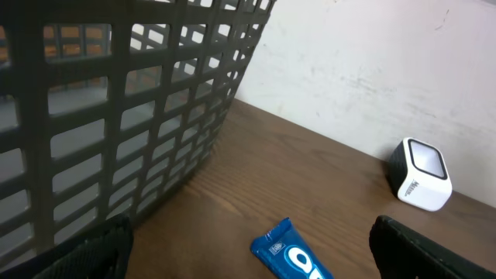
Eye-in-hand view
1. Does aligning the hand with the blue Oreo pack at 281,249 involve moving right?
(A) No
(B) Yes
(B) Yes
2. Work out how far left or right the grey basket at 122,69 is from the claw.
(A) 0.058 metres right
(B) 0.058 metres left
(B) 0.058 metres left
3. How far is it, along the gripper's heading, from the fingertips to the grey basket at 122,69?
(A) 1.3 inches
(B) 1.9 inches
(B) 1.9 inches
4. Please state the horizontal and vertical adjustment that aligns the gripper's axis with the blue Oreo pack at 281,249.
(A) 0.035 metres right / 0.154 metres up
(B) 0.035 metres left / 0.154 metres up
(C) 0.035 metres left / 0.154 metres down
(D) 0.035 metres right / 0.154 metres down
(D) 0.035 metres right / 0.154 metres down
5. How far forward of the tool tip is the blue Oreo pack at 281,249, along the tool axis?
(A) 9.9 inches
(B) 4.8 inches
(B) 4.8 inches
